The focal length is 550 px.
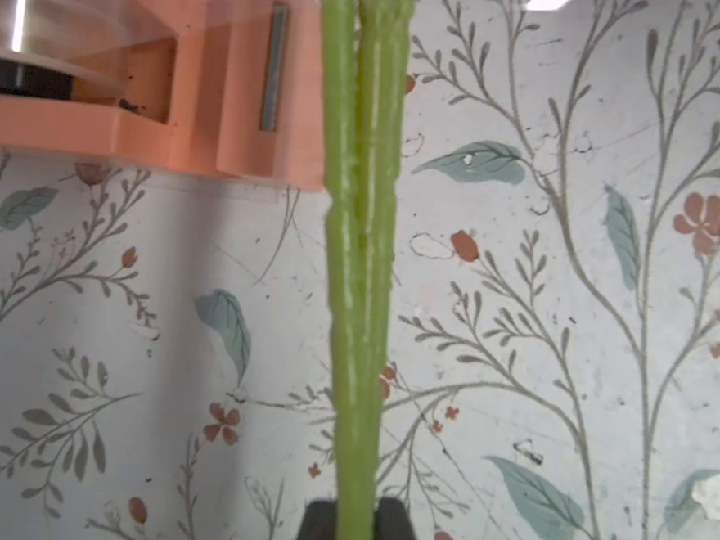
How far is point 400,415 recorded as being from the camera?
0.553 ft

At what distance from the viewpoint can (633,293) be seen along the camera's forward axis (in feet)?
0.511

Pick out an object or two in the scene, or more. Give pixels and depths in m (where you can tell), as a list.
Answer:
- orange dispenser (29, 118)
- metal blade (273, 68): 0.128 m
- bouquet stems (360, 241)

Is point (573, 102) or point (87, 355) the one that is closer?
point (573, 102)

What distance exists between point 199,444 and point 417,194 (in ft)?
0.329

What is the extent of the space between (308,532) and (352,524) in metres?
0.011

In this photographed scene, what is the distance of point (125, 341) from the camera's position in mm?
180

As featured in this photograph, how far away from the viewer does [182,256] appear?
0.175 meters

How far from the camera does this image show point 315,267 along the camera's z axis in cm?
16.9

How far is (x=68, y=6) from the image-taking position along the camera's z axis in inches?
4.63

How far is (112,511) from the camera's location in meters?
0.186

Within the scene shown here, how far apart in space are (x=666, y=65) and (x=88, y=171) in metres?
0.178

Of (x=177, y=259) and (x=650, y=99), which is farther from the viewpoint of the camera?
(x=177, y=259)

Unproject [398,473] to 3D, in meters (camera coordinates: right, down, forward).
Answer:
(0.011, 0.056, 0.170)

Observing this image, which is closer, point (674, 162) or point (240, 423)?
point (674, 162)

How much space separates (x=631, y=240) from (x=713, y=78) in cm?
4.8

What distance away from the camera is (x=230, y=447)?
178mm

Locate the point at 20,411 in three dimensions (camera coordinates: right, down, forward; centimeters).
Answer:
(-11.2, 4.3, 18.8)
